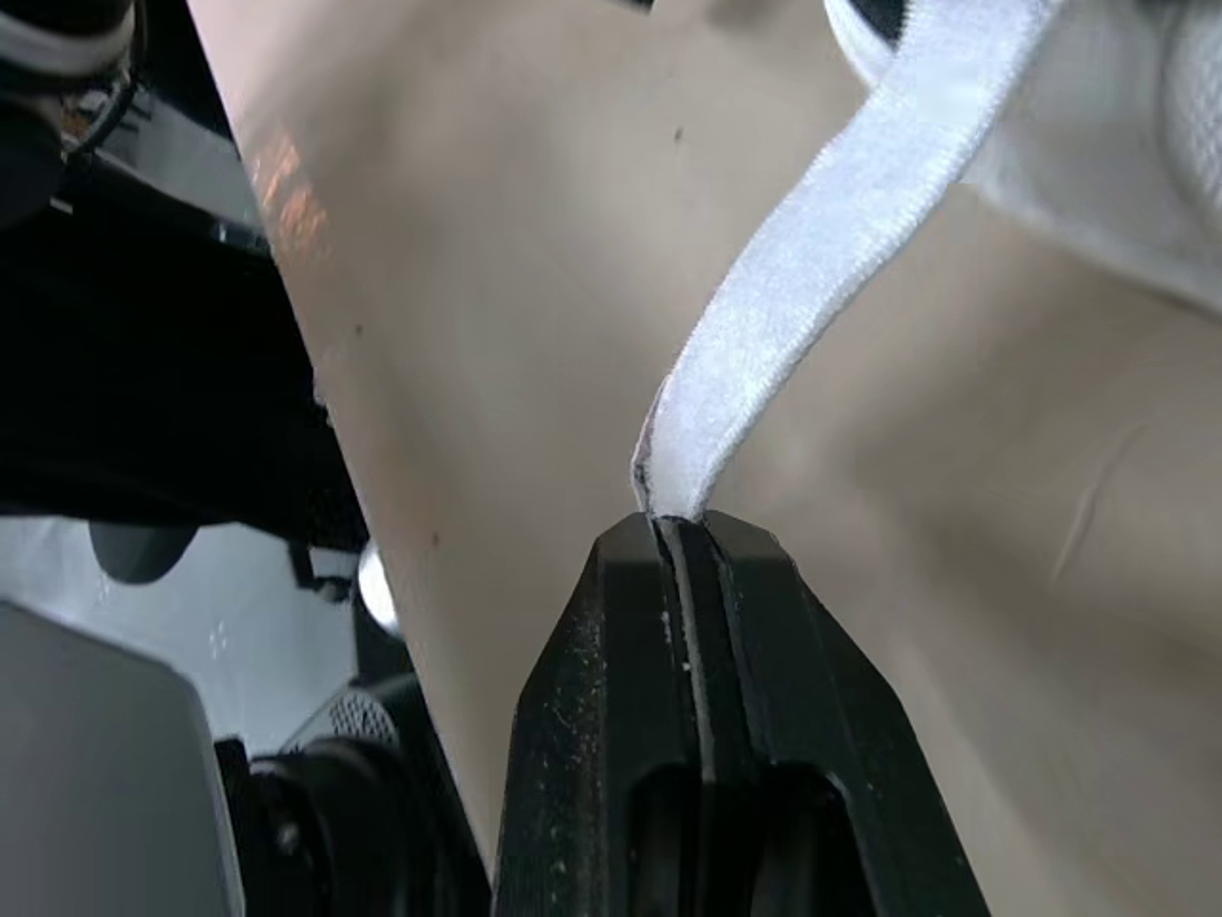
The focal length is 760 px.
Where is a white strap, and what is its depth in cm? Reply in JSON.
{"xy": [884, 172], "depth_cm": 7.1}
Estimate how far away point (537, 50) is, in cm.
19.4
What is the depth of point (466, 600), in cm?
16.9
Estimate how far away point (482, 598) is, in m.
0.17
